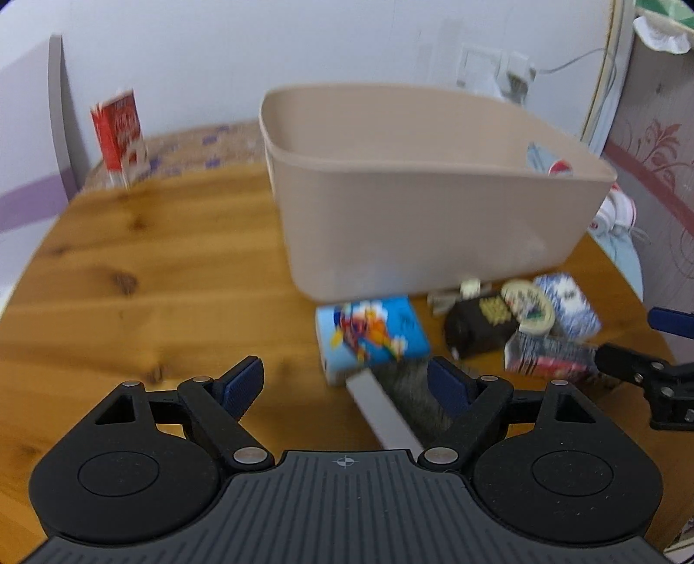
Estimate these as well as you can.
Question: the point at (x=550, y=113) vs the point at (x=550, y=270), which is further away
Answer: The point at (x=550, y=113).

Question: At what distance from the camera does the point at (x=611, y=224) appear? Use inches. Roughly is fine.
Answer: 17 in.

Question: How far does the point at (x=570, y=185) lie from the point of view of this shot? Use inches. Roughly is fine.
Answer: 7 in.

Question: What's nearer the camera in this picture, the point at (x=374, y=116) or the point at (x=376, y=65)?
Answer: The point at (x=374, y=116).

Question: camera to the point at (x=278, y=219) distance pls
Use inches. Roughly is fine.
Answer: 12 in.

